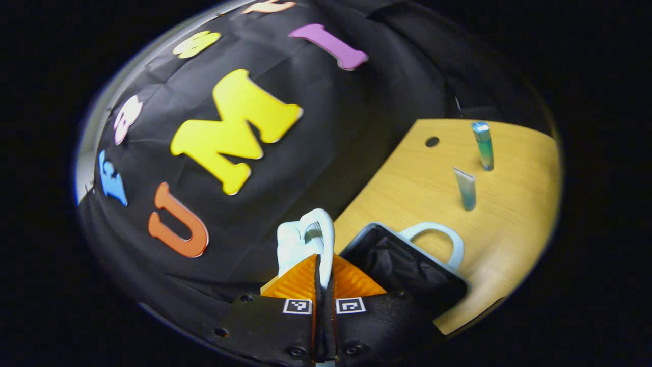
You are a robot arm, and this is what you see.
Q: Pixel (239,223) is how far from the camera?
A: 0.421 m.
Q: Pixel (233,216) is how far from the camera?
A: 0.408 m.
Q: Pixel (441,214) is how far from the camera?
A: 0.274 m.
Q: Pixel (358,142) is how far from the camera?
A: 0.465 m.
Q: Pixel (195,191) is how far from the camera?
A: 0.353 m.
